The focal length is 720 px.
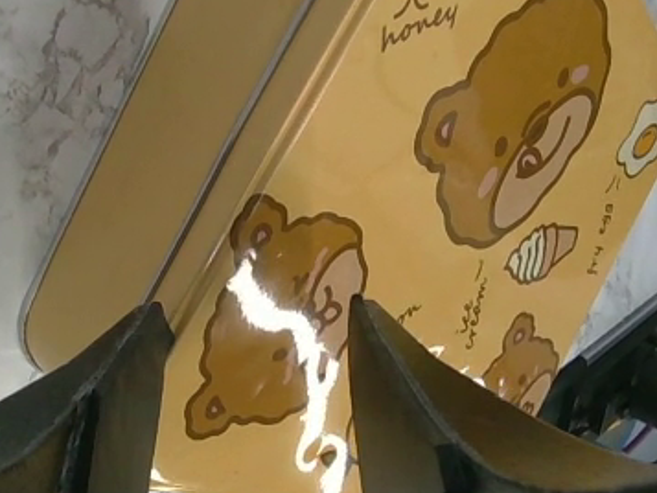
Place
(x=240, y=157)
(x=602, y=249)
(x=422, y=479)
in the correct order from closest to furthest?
(x=422, y=479), (x=240, y=157), (x=602, y=249)

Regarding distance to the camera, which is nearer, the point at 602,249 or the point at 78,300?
the point at 78,300

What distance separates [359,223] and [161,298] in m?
0.05

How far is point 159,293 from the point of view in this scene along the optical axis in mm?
156

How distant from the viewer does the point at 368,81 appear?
158 millimetres

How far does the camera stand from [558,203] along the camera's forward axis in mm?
234

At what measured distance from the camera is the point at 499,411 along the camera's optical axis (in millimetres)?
91

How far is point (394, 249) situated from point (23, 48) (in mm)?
104

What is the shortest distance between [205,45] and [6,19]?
4.6cm

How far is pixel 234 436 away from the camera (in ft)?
0.58

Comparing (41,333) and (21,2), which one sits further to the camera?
(41,333)

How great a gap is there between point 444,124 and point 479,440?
114mm

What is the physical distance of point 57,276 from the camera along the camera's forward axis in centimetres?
18.1

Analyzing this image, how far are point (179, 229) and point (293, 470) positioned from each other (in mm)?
80

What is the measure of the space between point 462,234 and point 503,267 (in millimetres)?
29

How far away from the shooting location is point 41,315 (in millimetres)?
181

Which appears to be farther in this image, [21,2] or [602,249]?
[602,249]

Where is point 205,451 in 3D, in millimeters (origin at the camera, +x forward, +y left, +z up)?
(173, 30, -50)

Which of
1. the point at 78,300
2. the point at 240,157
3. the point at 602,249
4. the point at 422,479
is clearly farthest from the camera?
the point at 602,249

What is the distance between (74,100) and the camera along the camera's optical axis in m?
0.18

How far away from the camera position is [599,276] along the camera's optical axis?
27.8 centimetres

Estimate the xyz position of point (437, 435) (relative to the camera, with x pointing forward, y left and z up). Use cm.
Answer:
(8.1, -1.2, -2.1)

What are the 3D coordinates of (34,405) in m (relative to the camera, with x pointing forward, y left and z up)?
(0.088, 0.037, -0.020)
